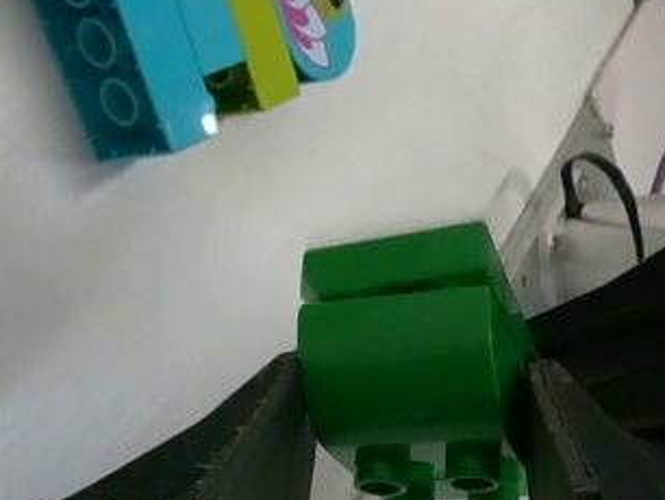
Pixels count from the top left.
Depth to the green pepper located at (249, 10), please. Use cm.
Not visible.

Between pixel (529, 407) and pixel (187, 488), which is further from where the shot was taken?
Pixel (529, 407).

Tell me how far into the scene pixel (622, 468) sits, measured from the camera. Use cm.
Roughly 8.9 cm.

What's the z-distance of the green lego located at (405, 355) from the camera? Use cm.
Roughly 13.1 cm.

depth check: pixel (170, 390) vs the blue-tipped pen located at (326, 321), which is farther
Blue-tipped pen not found.

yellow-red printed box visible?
No.

